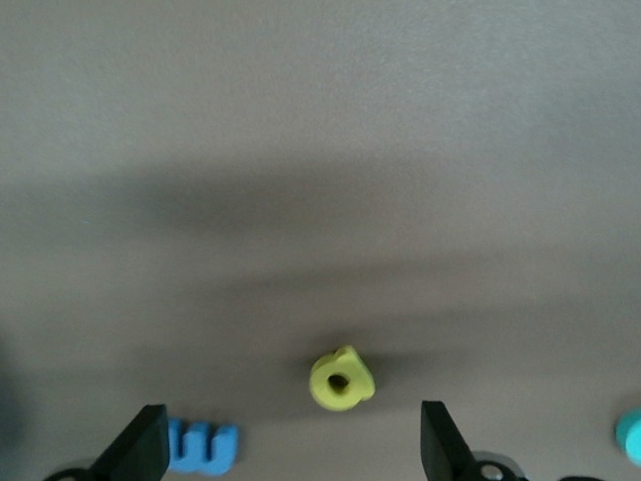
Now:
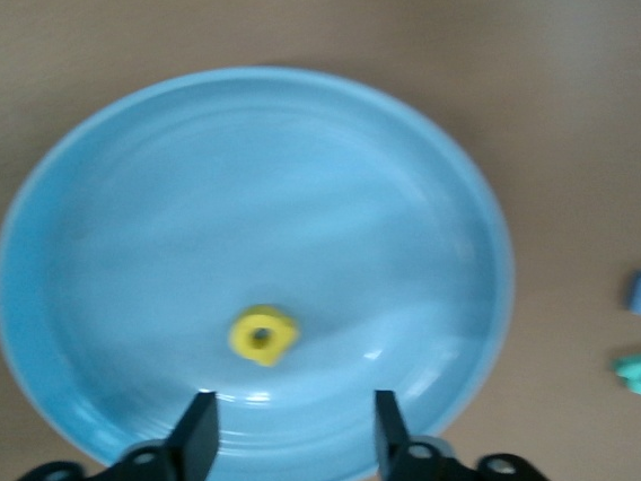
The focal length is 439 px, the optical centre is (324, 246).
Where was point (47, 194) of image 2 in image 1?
out of view
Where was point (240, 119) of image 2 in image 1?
out of view
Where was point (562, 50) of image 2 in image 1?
[8, 196]
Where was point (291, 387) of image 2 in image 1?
out of view
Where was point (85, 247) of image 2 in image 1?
out of view
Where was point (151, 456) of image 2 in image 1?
on the gripper
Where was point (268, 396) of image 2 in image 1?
out of view
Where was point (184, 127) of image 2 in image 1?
out of view
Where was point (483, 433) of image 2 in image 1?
out of view
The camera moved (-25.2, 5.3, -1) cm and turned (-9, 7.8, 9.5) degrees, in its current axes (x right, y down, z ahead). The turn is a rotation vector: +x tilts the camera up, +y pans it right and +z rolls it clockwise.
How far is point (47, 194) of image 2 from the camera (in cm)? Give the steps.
Match in image 1: out of view, so can't triangulate
Depth ≈ 14.6 cm
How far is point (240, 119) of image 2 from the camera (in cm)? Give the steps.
Match in image 1: out of view, so can't triangulate
Depth ≈ 15.5 cm
